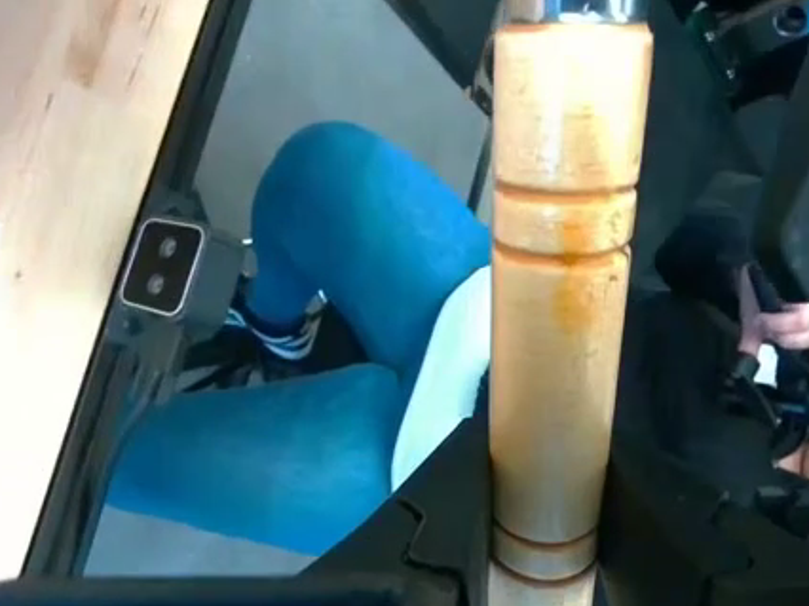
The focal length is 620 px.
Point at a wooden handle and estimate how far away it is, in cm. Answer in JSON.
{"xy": [572, 67], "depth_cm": 6.5}
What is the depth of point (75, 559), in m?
0.302
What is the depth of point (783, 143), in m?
0.082
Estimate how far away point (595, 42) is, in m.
0.064
